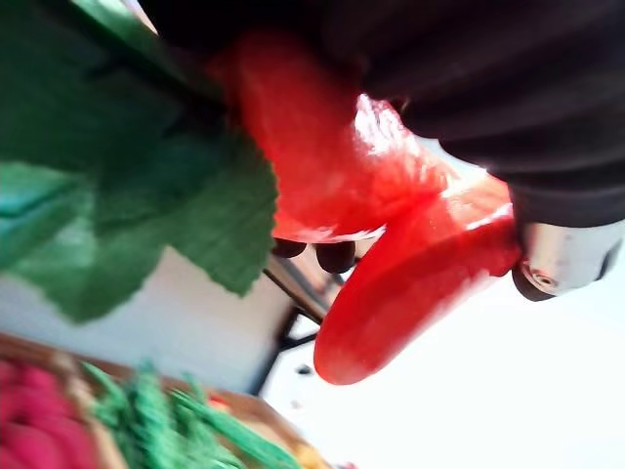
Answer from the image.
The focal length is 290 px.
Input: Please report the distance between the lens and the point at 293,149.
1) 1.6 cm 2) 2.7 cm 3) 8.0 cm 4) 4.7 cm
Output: 3
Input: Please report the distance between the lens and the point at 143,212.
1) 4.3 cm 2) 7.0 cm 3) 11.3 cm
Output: 2
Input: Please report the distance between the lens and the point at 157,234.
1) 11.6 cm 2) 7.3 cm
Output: 2
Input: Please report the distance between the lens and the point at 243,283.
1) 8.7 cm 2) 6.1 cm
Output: 1
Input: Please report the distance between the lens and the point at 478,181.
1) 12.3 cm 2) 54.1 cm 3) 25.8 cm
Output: 1
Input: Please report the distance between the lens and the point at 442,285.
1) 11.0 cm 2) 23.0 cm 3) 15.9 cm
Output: 1
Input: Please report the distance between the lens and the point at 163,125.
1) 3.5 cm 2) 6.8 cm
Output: 2
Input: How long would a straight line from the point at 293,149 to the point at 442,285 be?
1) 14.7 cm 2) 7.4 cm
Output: 2
